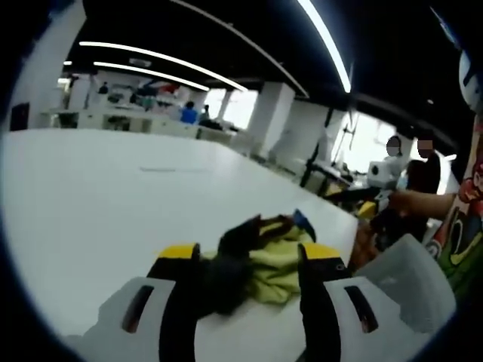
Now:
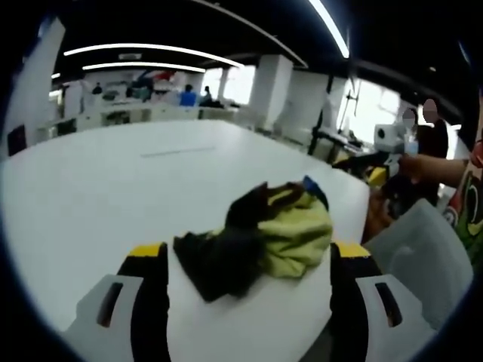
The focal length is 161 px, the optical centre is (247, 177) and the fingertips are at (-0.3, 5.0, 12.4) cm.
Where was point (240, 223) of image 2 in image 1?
[232, 250]
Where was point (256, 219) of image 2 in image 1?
[248, 248]
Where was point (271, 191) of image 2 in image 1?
[263, 222]
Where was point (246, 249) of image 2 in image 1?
[236, 274]
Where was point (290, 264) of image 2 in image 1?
[275, 291]
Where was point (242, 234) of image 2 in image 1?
[233, 260]
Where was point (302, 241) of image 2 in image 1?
[288, 271]
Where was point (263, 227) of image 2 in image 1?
[253, 255]
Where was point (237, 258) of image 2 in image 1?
[227, 281]
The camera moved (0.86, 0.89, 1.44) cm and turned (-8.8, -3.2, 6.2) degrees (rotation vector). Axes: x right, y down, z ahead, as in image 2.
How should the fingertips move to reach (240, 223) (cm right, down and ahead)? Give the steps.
Match in image 1: (232, 250)
Lens distortion: small
Corrected for the turn = (232, 250) rotated by (8.8, 3.2, -6.2) degrees = (248, 222)
Shift in x = 248 - 240 = 8 px, too small to triangulate
Depth ≈ 17.9 cm
Right of the camera ≈ -0.8 cm
Down from the camera ≈ 5.3 cm
Offset = (right, down, depth) - fingertips = (-0.8, 5.3, 17.9) - (-0.3, 5.0, 12.4) = (-0.5, 0.3, 5.5) cm
Between the fingers? no
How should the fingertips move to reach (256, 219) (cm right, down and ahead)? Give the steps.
Match in image 1: (248, 248)
Lens distortion: small
Corrected for the turn = (248, 248) rotated by (8.8, 3.2, -6.2) degrees = (263, 219)
Shift in x = 263 - 256 = 7 px, too small to triangulate
Depth ≈ 18.9 cm
Right of the camera ≈ 1.1 cm
Down from the camera ≈ 5.1 cm
Offset = (right, down, depth) - fingertips = (1.1, 5.1, 18.9) - (-0.3, 5.0, 12.4) = (1.4, 0.1, 6.5) cm
Between the fingers? no
